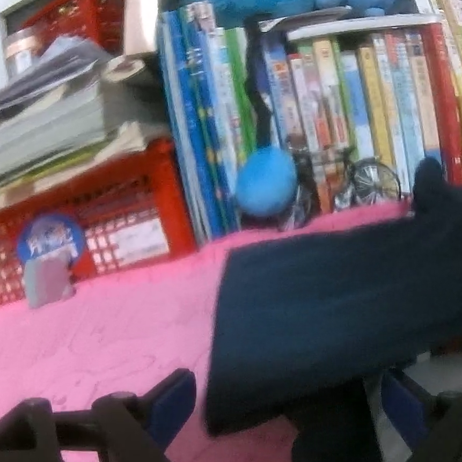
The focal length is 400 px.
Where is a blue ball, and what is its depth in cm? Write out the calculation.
Location: (266, 181)
Edges: (262, 218), (271, 147)
Size in the image = √((271 − 262)² + (218 − 147)²) = 72 px
Real size ≈ 7.9 cm
Distance from the camera = focal length × real size ÷ size in the image = 400 × 7.9 ÷ 72 = 43.9 cm
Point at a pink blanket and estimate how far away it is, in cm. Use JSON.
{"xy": [136, 326], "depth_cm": 31.5}
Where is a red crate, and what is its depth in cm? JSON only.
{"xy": [91, 11], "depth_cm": 34.6}
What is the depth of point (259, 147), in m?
0.436
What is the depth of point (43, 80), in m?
0.326
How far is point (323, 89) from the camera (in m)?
0.450
